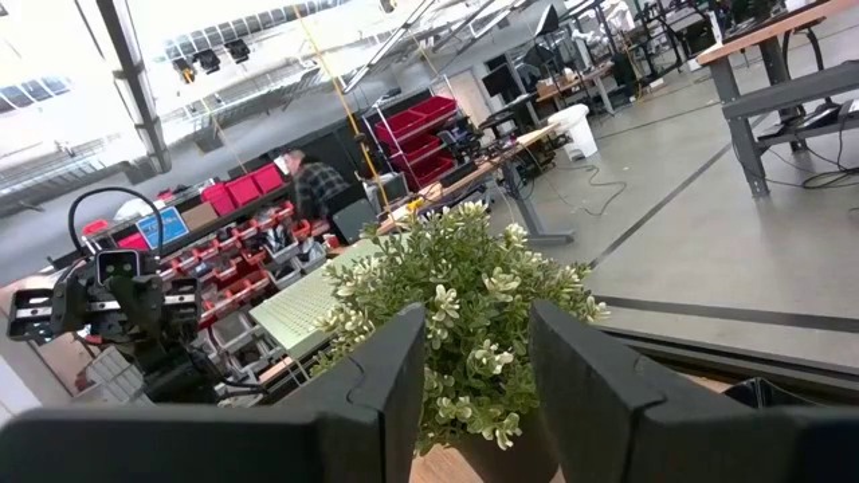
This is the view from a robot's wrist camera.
(1) What is the current distance between the fingertips and the potted plant near (458,269) (cm)? Round it. Number only.
Solution: 17
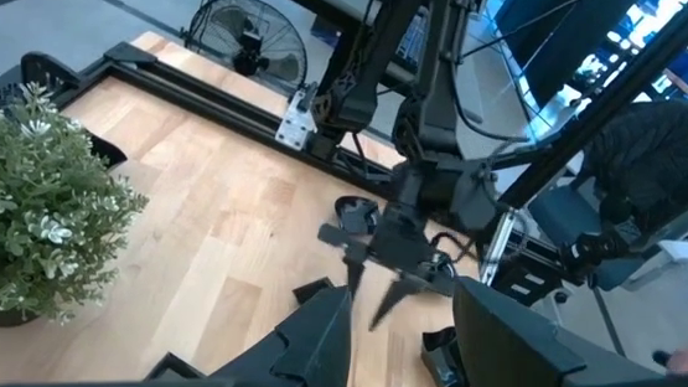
(2) What is the current distance between the fingertips and the potted plant near (48,209) (cm)? Round it. Number only.
Solution: 30
